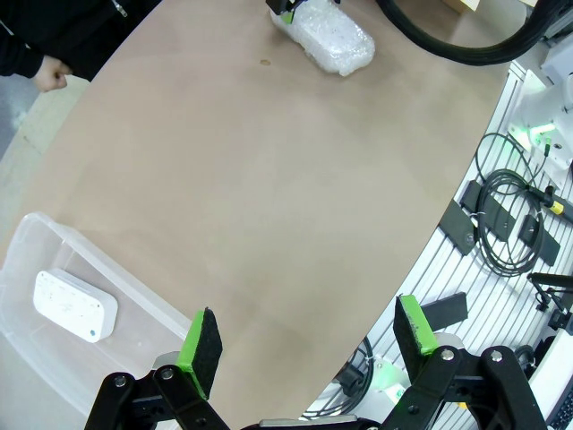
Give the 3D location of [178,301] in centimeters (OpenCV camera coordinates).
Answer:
(-15.5, 11.9, 44.2)

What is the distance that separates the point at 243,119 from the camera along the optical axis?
1.497ft

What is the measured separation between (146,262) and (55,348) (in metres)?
0.23

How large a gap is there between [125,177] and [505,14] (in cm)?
82.3

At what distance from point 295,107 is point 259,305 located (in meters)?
0.29

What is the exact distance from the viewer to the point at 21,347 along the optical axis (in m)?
0.33

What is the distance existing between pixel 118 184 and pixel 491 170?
73.8 centimetres

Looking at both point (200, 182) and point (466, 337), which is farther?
point (466, 337)

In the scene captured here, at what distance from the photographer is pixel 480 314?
613 mm

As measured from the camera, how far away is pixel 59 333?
1.380 ft

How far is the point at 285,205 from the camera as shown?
1.490 ft

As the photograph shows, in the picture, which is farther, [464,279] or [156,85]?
[464,279]

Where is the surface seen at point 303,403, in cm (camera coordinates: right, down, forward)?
(2.7, 28.3, 44.3)

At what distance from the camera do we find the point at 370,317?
0.45 meters

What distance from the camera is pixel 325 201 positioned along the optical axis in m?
0.46

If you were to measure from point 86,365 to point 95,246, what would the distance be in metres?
0.20

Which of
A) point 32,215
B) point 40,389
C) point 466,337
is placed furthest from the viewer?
point 466,337

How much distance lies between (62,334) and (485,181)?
2.857 ft

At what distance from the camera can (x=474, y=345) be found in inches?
24.01

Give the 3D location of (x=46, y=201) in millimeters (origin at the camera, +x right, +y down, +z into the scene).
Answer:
(-401, -30, 437)

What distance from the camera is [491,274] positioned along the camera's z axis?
0.62 meters

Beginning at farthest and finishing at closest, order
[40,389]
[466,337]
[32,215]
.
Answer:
1. [466,337]
2. [40,389]
3. [32,215]

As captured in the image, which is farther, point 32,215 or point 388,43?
point 388,43
